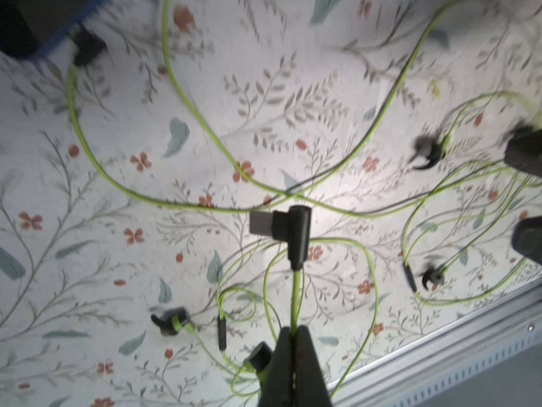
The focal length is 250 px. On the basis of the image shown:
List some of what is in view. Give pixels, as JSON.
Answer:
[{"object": "plug", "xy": [293, 231]}]

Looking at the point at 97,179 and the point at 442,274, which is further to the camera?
the point at 442,274

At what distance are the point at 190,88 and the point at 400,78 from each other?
5.88 inches

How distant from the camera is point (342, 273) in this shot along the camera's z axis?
0.236 m

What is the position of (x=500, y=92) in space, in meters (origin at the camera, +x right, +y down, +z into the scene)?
(0.192, -0.087, 0.187)

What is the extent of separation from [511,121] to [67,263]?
1.243 feet

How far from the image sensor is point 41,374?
231mm

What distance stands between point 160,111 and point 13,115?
80 mm

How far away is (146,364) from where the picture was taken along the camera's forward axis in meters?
0.243

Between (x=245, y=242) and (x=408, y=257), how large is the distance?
16.5cm

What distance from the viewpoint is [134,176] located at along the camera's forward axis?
178 millimetres

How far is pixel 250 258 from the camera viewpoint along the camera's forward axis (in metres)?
0.215

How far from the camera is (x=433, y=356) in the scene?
0.993 feet

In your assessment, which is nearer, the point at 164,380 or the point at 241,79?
the point at 241,79

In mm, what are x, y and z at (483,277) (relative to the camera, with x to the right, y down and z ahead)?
(248, 81, 266)

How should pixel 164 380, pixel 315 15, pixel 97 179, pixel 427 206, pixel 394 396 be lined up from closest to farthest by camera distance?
pixel 315 15 < pixel 97 179 < pixel 427 206 < pixel 164 380 < pixel 394 396

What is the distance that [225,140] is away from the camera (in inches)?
6.94

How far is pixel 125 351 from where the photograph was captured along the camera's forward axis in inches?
9.20
